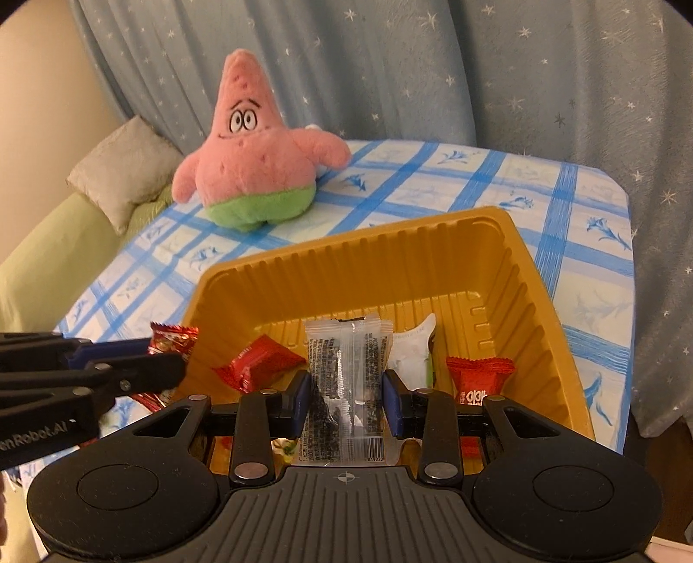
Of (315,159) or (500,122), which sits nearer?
(315,159)

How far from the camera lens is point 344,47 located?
539mm

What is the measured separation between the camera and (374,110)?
2.118ft

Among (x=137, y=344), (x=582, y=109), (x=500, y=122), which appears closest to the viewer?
(x=137, y=344)

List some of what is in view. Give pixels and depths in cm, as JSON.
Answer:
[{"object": "cushion", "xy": [125, 168], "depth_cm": 99.6}, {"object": "white packet", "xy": [411, 351], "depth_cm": 21.9}]

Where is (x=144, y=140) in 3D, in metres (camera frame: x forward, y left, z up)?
(1.063, 0.859, 0.678)

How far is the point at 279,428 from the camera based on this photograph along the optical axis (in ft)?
0.297

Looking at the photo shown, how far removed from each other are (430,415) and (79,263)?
1.470 m

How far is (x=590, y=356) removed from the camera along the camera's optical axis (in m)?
0.193

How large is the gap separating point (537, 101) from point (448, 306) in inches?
16.87

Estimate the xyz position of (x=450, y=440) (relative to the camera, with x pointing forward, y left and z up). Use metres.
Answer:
(0.068, -0.025, -0.033)

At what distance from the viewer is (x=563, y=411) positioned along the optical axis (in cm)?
12.7

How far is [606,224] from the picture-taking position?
0.274m

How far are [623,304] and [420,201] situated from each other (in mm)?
268

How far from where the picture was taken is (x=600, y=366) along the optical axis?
0.185 meters

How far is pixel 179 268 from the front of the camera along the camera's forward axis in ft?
1.447

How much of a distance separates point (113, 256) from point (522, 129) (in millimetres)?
1464

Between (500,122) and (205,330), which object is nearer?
(205,330)
